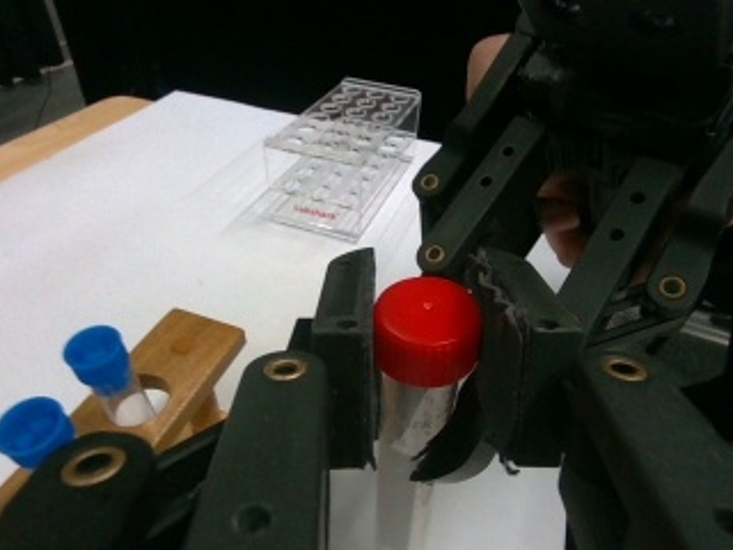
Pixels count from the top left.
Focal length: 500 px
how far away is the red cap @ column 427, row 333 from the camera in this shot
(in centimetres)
8.9

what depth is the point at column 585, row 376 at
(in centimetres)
6.8

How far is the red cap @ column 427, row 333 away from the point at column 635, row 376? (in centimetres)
3.4

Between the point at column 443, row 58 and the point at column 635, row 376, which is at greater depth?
point at column 443, row 58

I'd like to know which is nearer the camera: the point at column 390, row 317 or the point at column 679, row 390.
point at column 679, row 390

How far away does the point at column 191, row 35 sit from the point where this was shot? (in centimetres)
115.2

